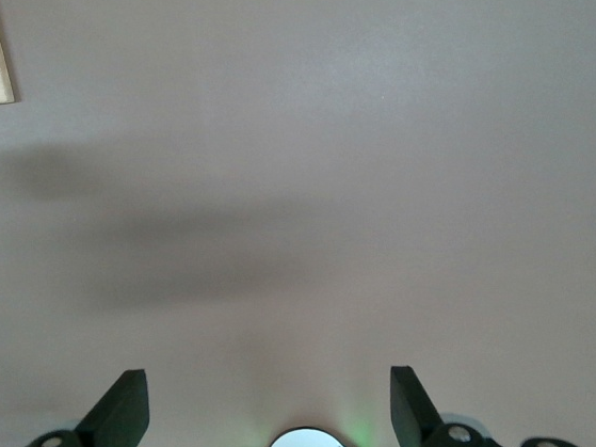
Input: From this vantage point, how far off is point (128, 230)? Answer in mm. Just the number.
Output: 659
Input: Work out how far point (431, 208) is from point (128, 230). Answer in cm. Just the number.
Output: 47.9
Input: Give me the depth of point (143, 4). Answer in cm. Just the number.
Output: 58.3
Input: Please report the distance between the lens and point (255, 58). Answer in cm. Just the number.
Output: 59.5
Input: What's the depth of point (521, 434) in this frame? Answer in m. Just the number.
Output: 0.721
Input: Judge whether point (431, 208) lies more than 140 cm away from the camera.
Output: No
